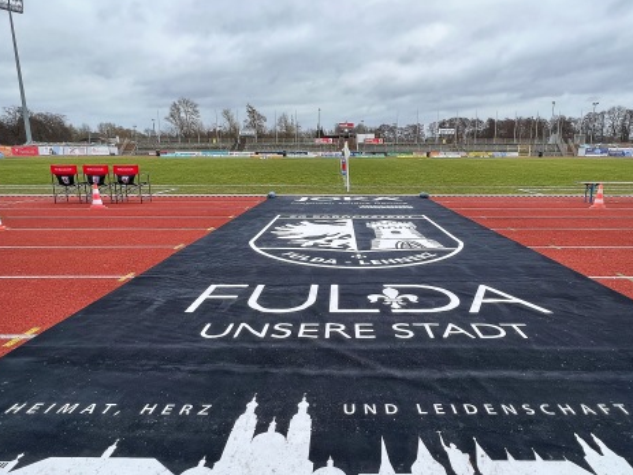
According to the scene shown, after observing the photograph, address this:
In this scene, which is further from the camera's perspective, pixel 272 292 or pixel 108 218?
pixel 108 218

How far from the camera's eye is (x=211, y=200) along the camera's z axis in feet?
58.8

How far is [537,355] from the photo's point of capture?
4.09 m

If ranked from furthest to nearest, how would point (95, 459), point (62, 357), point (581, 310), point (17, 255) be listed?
point (17, 255), point (581, 310), point (62, 357), point (95, 459)

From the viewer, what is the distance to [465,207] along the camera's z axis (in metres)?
15.1

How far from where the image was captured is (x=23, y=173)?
32690 millimetres

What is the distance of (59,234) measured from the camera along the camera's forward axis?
11.0 meters

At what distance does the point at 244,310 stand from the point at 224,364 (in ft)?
4.79

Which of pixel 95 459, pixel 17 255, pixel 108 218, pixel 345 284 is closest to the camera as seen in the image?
pixel 95 459

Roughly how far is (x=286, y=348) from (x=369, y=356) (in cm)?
82

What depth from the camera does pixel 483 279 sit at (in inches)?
259

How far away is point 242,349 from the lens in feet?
14.4

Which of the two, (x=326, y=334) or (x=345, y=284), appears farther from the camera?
(x=345, y=284)

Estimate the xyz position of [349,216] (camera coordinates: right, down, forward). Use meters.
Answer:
(0.96, -0.58, 12.88)

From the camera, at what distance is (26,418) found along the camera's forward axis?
3.39 metres

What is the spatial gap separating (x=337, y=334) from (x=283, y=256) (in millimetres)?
3719

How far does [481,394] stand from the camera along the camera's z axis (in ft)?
11.3

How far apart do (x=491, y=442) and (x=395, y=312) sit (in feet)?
8.08

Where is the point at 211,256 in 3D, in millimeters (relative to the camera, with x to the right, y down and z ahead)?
(-1911, 357, 8460)

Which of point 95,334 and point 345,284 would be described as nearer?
point 95,334

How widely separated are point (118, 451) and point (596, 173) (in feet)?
122

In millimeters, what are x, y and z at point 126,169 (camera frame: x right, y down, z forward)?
(-6759, -2434, 16814)

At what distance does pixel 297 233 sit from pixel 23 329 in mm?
6123
